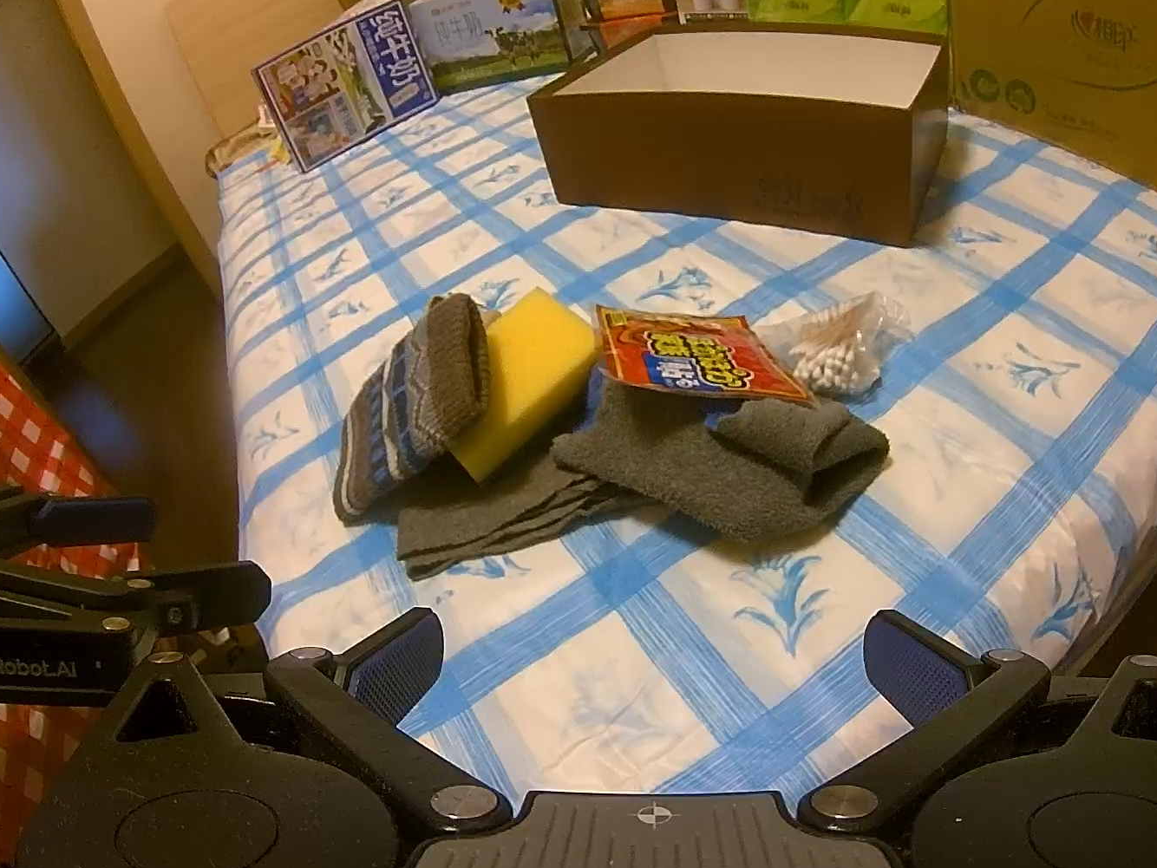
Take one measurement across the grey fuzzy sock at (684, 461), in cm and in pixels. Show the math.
Real size ≈ 17.3 cm
Edge pixels: (552, 448), (872, 480)
Size in pixels = √((872 − 552)² + (480 − 448)²) = 322 px
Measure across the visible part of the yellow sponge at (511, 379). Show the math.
Real size ≈ 5.4 cm
Edge pixels: (488, 353), (549, 421)
Size in pixels = √((549 − 488)² + (421 − 353)²) = 91 px
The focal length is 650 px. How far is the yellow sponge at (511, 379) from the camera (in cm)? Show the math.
Depth = focal length × real size / size in pixels = 650 × 5.4 / 91 = 38.6 cm
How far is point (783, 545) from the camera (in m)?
0.32
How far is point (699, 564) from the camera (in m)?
0.32
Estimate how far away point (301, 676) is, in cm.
7.9
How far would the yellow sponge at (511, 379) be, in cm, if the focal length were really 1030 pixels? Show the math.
Depth = focal length × real size / size in pixels = 1030 × 5.4 / 91 = 61.1 cm
